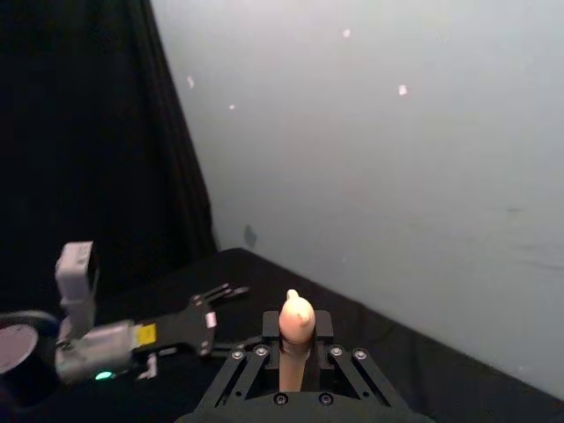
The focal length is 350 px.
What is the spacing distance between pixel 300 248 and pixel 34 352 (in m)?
0.483

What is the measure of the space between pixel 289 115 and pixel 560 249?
43.5 centimetres

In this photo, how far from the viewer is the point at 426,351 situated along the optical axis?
1.602 ft

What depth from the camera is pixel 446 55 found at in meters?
0.376

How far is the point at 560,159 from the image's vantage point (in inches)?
12.82

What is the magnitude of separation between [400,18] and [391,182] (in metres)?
0.206

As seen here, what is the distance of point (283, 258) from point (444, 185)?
1.455ft

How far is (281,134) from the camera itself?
0.657 m

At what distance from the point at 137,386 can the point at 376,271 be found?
413mm

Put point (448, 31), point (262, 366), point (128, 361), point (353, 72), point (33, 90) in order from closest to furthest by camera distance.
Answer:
point (262, 366)
point (448, 31)
point (128, 361)
point (353, 72)
point (33, 90)

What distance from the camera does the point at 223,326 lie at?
0.641 m

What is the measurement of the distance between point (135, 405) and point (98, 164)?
24.60 inches

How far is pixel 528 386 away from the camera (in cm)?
41.0

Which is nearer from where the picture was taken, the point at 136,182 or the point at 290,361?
the point at 290,361

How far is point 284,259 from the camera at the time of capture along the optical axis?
0.798 metres

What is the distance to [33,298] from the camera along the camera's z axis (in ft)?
2.774

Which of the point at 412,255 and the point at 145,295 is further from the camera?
the point at 145,295

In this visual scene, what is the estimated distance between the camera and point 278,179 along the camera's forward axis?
71.4 centimetres

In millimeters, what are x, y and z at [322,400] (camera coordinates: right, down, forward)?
(12, 54, 98)

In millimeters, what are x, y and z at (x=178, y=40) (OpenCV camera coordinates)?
(-253, -429, 860)

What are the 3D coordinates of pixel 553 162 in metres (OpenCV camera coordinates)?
(0.264, -0.047, 0.331)

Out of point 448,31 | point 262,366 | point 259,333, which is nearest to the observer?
point 262,366

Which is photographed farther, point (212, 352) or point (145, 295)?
point (145, 295)
